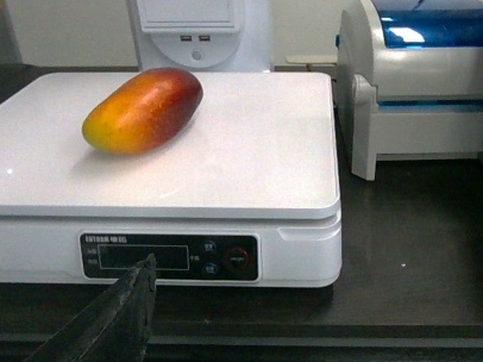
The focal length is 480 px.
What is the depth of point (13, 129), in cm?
45.2
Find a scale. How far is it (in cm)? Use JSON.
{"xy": [29, 223], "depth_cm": 35.4}
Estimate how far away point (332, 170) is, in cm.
39.1
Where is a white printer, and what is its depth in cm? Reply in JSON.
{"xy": [428, 64], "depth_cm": 47.3}
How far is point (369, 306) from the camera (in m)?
0.38
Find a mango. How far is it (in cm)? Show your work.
Location: (151, 107)
Endpoints: (123, 85), (166, 141)
Size in pixels = sqrt((166 - 123)**2 + (141 - 85)**2) = 71 px
Physical size ~ 5.7 cm
Depth = focal length * physical size / size in pixels = 480 * 5.7 / 71 = 38.5 cm
